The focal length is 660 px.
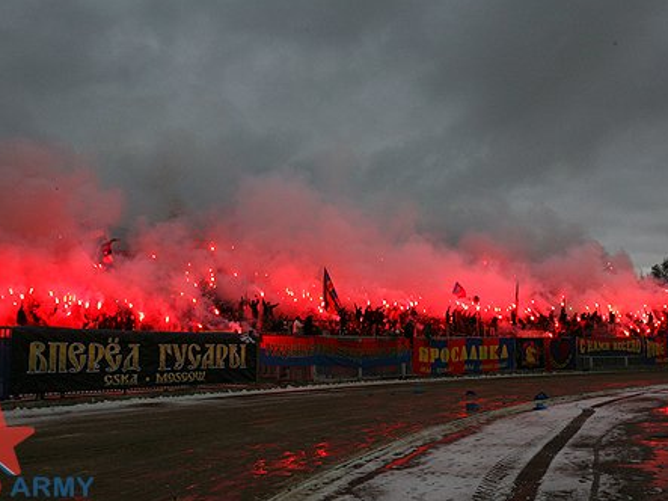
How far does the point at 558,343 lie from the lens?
35806 millimetres

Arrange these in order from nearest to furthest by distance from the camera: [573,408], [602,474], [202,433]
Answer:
[602,474] < [202,433] < [573,408]

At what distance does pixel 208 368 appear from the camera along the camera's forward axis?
2293 centimetres

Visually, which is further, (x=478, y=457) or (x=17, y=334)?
(x=17, y=334)

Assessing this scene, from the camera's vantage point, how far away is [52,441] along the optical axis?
36.8 feet

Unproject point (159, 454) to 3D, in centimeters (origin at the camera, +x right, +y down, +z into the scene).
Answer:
(-250, 294, 975)

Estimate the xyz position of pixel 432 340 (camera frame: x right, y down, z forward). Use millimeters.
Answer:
(4518, 4133, 30351)

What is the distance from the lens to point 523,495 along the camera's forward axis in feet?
21.6

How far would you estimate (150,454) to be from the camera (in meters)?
9.76

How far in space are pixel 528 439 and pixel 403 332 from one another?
23376 millimetres

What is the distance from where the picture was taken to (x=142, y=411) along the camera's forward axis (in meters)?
16.3

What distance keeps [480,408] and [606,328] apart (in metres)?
32.7

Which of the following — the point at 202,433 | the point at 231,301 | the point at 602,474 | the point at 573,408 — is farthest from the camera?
the point at 231,301

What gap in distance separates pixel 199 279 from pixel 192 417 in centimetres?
1796

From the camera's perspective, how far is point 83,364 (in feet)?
62.5

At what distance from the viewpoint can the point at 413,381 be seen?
90.5ft

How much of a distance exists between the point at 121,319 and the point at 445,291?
22.7m

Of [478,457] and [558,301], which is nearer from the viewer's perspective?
[478,457]

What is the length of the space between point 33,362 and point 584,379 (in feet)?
69.0

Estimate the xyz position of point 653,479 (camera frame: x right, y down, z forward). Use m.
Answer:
(3.59, 2.57, 7.25)

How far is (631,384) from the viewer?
23964 millimetres

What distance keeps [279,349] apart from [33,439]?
46.3 feet

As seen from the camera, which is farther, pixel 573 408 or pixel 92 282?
pixel 92 282
